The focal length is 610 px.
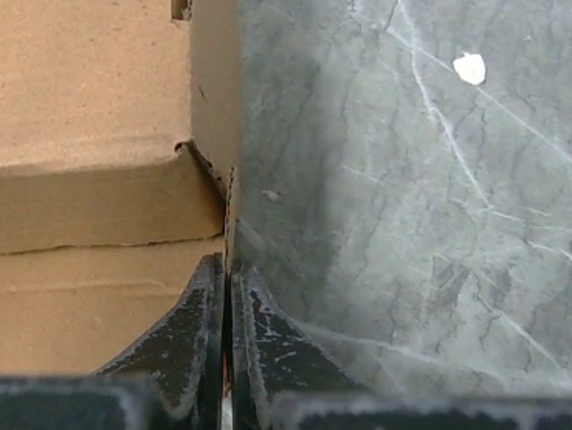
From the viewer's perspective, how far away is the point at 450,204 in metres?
0.17

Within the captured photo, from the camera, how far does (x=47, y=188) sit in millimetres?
134

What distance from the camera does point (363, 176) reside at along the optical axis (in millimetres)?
173

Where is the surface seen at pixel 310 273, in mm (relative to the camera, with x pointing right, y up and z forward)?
(6, -16, 165)

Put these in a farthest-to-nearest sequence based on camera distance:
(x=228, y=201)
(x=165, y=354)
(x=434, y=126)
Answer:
(x=434, y=126), (x=228, y=201), (x=165, y=354)

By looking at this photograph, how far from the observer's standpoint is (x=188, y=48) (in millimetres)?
132

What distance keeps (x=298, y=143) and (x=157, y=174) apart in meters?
0.06

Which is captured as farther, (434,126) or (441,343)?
(434,126)

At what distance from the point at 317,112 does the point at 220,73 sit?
1.45 inches

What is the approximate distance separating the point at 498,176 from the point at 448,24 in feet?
0.17

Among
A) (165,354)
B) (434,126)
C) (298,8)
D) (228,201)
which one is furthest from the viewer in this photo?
(298,8)

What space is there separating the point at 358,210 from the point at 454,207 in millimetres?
25

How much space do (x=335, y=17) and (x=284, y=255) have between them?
80 mm

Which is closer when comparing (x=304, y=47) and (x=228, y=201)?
(x=228, y=201)

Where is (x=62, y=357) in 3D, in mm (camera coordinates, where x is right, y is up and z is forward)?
(-62, -39, 163)

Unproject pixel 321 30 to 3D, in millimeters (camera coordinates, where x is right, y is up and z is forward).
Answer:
(11, 59, 193)

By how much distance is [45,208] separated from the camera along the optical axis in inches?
5.62

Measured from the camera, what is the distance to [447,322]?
156mm

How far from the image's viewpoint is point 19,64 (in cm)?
13.5

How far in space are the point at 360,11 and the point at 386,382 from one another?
113 millimetres

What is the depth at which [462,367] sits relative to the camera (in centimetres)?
15.2

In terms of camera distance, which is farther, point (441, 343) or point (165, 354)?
point (441, 343)

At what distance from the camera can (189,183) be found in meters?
0.14
